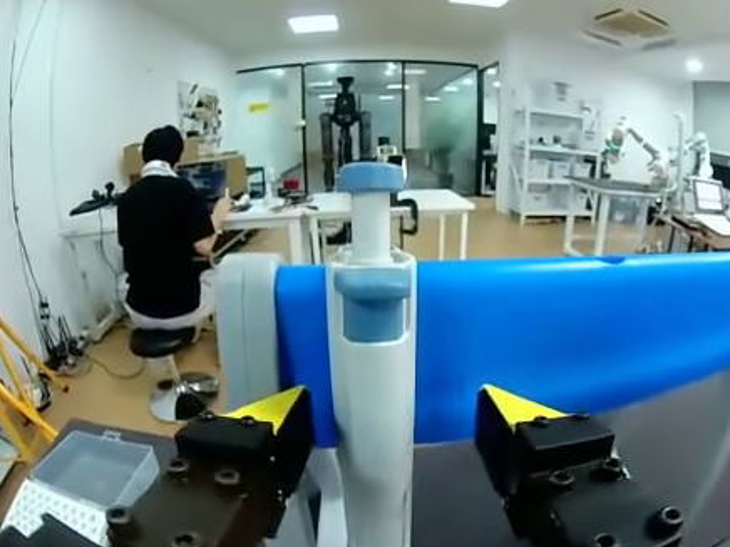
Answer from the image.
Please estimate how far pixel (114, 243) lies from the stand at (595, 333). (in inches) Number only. 112.0
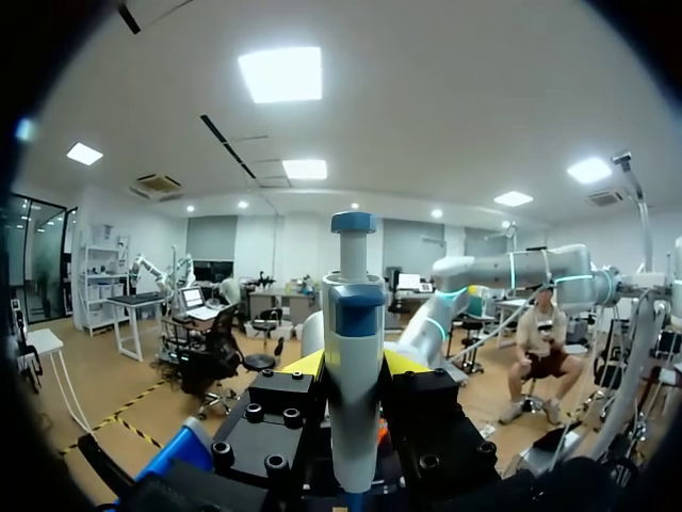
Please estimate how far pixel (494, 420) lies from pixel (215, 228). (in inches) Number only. 251.3
